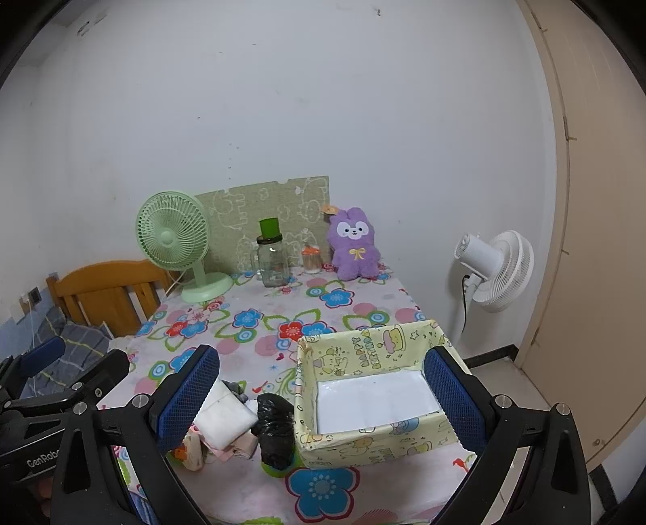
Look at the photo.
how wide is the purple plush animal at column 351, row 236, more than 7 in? No
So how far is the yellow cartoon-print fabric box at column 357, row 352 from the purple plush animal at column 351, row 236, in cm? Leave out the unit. 41.6
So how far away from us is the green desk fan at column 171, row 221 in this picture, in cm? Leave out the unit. 51.2
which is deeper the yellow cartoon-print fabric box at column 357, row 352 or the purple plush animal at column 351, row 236 purple plush animal
